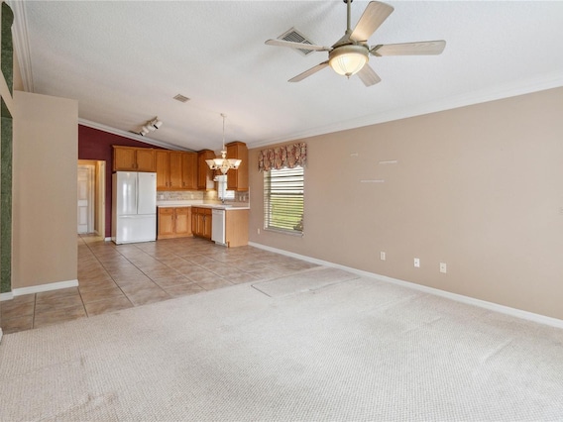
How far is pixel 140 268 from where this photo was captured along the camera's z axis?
4844 millimetres

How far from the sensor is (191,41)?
3.08m

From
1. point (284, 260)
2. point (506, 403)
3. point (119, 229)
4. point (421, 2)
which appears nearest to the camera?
point (506, 403)

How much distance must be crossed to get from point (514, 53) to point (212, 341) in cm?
366

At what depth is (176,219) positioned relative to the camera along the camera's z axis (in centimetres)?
823

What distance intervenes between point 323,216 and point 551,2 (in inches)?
145

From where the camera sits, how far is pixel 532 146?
3029 mm

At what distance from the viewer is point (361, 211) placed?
4631mm

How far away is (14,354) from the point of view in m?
2.24

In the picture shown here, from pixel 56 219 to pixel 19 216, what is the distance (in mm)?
359

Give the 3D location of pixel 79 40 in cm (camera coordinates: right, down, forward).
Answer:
(-230, -194, 336)

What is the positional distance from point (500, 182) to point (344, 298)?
213 centimetres

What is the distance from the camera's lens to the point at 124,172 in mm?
7195

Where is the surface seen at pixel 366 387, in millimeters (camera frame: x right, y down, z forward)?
(551, 1152, 1948)

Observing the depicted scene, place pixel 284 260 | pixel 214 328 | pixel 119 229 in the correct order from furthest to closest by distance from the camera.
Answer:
pixel 119 229
pixel 284 260
pixel 214 328

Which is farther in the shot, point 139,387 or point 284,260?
point 284,260

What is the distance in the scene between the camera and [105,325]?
2765 millimetres

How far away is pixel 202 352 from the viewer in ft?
7.67

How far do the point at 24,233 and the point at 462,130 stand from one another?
539cm

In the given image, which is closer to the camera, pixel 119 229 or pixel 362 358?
pixel 362 358

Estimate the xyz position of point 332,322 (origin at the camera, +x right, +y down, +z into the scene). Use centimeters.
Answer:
(50, 110, 294)

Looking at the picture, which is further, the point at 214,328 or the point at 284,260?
the point at 284,260

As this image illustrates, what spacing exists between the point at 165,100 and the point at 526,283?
5559 mm
